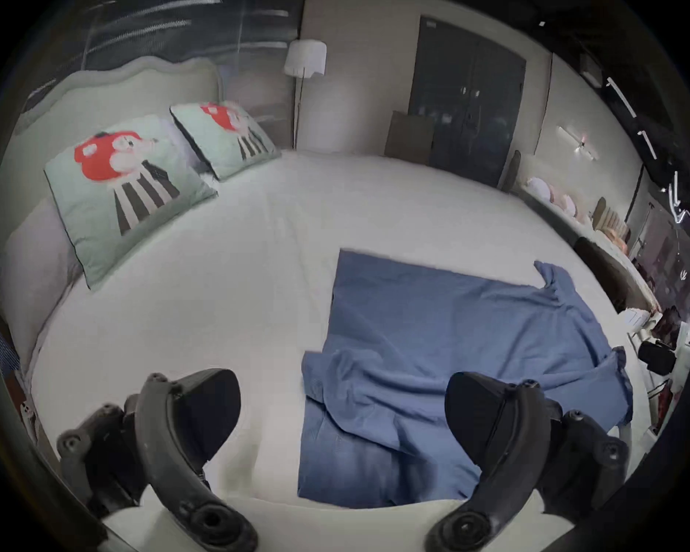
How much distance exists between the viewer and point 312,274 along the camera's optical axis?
0.961ft

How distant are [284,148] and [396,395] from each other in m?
2.55

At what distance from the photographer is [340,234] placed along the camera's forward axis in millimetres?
378

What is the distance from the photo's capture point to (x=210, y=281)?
0.26 m

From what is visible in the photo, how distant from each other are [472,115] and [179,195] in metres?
3.00

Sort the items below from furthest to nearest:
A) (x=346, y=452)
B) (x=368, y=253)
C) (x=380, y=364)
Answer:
(x=368, y=253) → (x=380, y=364) → (x=346, y=452)

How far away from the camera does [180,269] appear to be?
10.69 inches

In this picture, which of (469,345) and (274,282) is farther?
(274,282)

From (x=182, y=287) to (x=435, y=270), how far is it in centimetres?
39.5

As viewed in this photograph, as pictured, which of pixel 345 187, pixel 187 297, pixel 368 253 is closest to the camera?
pixel 187 297

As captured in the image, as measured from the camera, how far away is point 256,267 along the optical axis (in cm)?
29.2

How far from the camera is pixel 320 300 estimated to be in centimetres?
26.0

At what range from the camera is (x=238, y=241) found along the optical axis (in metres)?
0.34

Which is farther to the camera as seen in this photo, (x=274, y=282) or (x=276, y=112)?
(x=276, y=112)

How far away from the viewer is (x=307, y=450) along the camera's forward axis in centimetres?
13.4

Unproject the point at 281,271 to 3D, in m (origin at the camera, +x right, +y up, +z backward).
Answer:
(-0.090, 0.006, -0.291)

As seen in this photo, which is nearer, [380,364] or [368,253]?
[380,364]

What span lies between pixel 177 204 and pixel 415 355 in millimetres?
565

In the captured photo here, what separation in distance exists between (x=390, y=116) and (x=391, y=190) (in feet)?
7.05

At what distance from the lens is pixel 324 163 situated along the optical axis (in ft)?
2.63

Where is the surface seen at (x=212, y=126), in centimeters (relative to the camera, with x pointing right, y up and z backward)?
(-49.2, 55.4, -53.8)

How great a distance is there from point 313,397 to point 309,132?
273.4 cm

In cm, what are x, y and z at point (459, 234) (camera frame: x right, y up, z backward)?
(27.0, 9.9, -44.0)
